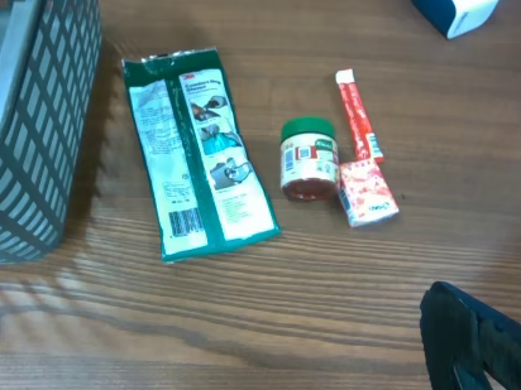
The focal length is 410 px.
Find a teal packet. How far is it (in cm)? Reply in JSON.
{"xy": [211, 200], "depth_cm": 48.6}
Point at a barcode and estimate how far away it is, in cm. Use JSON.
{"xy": [186, 220], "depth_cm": 47.4}
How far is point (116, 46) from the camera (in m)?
0.609
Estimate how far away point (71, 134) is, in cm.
43.3
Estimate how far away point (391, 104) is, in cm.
57.6
